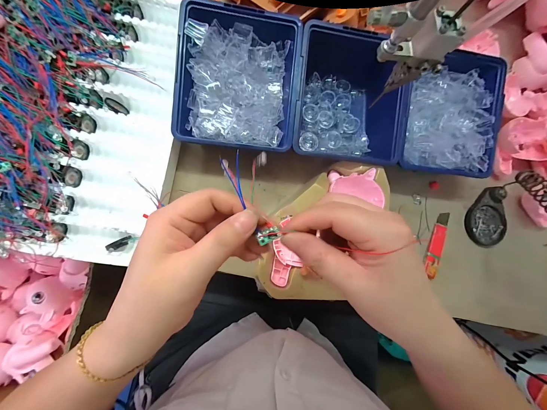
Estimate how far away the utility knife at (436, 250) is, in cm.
35.6
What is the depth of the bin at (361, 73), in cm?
32.3
